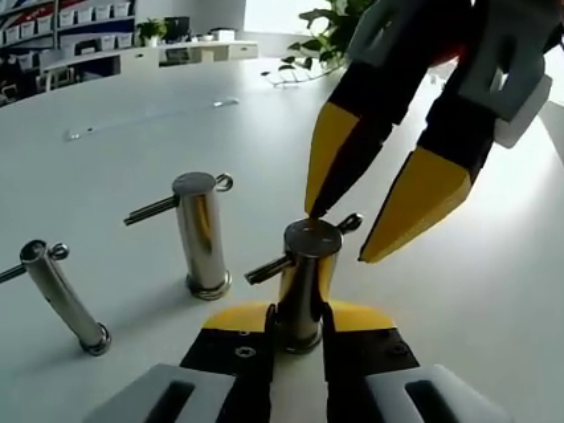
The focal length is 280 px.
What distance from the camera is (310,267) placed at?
0.298ft

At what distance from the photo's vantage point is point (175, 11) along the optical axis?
3843 millimetres

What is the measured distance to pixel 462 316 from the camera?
13.3cm

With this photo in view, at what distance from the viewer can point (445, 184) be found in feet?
0.255

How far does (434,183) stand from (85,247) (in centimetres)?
20.1

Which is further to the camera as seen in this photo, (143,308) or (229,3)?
(229,3)

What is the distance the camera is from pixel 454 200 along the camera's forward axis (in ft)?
0.260

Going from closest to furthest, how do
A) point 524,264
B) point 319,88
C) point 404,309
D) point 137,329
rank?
1. point 137,329
2. point 404,309
3. point 524,264
4. point 319,88

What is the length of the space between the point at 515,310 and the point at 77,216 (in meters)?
0.323

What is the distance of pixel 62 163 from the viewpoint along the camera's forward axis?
0.242 metres

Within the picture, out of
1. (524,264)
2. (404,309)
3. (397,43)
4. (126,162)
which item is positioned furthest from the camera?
(126,162)

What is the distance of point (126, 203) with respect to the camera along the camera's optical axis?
200 mm

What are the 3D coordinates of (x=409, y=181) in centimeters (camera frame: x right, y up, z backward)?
(4.2, 0.9, -8.6)

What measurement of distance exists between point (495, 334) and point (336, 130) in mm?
150

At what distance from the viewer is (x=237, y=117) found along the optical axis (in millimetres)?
385

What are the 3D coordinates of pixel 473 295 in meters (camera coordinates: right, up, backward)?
(0.122, -0.058, -0.145)

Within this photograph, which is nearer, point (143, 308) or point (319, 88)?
point (143, 308)

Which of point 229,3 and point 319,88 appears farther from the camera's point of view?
point 229,3

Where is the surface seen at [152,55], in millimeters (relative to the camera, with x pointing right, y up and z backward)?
(-1274, 1463, -2192)

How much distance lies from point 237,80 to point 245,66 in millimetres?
275

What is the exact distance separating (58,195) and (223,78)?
0.562 m

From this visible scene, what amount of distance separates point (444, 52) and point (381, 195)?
0.514ft

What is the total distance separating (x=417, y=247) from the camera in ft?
0.601
